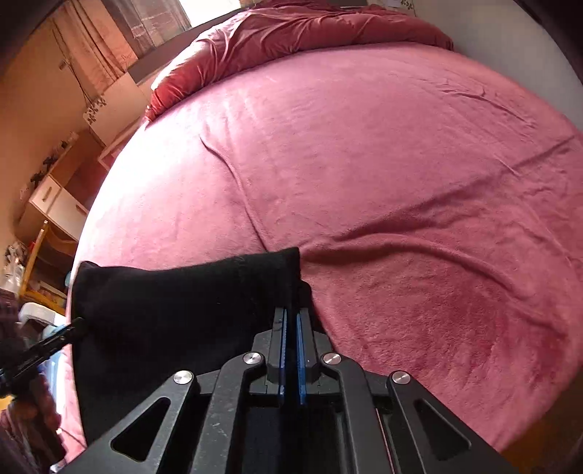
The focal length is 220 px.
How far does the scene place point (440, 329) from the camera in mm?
142

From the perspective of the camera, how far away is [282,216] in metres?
0.22

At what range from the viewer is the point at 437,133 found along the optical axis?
23.0 cm

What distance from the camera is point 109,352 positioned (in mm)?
142

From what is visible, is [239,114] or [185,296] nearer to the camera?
[185,296]

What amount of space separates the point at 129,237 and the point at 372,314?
0.37 meters

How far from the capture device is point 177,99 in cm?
71.6

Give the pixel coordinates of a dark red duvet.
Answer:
[292,40]

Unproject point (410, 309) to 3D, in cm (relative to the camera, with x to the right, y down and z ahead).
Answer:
(9.6, 4.4, 15.7)

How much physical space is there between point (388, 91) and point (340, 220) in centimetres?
32.9

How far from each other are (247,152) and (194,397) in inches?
12.36

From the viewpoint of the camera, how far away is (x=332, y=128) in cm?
28.0

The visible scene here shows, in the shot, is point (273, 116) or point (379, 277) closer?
point (379, 277)

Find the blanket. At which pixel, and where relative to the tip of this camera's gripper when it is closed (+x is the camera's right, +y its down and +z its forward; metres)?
(401, 182), offset (0.115, -0.112, 0.076)

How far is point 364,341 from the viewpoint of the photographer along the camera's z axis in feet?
0.52

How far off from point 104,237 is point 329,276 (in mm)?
455

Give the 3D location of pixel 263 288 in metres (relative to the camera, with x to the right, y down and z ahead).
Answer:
(-0.017, 0.022, 0.141)

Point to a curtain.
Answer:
(120, 40)

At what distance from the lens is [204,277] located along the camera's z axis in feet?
0.48

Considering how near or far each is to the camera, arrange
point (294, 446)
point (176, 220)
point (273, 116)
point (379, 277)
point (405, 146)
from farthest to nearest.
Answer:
point (273, 116) → point (176, 220) → point (405, 146) → point (379, 277) → point (294, 446)
